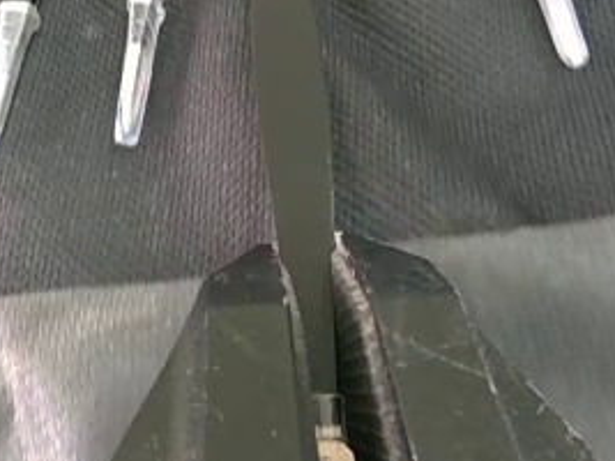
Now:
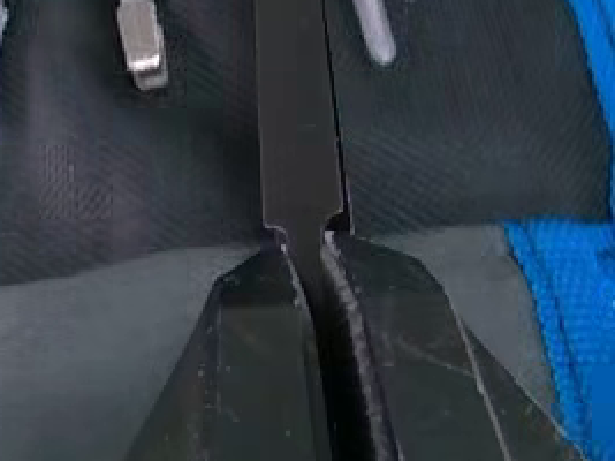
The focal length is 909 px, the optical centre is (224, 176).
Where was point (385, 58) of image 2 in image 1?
[576, 54]
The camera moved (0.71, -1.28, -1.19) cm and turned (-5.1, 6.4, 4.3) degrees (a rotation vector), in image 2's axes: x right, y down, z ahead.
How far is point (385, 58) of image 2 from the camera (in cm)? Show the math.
Same point in image 1: (576, 54)
Lens distortion: small
Without the rotation = (576, 54) rotated by (5.1, -6.4, -4.3) degrees = (456, -46)
Shift in y = -46 − 58 = -104 px
Pixels from centre = -46 − 176 = -222 px
Depth = (focal length × move down − pixels from centre × move ahead) / shift = (909 × (-1.28) − (-222) × (-1.19)) / (-104) = (-1163.52 − 264.18) / (-104) = -1427.7 / (-104) = 13.7 cm
